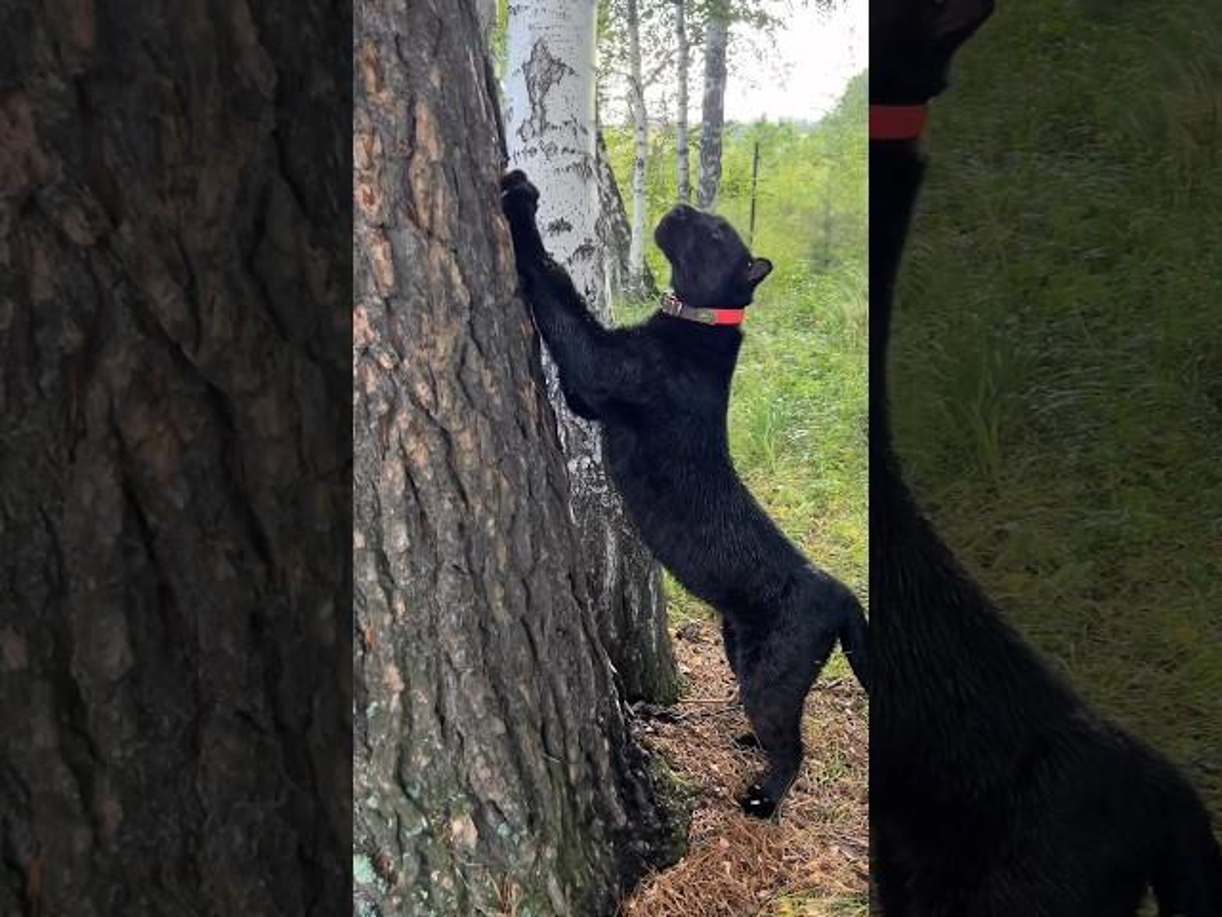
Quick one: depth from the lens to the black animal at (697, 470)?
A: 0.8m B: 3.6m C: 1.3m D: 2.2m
B
